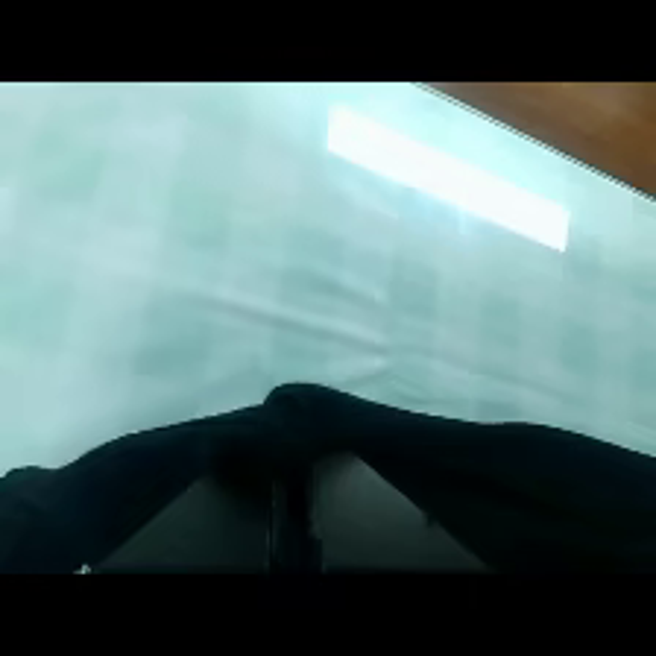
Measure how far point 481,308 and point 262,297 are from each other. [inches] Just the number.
6.5
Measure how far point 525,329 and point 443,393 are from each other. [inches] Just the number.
3.5
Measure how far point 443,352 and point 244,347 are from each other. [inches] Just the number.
5.5
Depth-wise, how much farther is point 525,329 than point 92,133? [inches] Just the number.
4.8
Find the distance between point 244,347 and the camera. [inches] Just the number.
15.5
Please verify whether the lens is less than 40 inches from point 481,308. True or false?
true
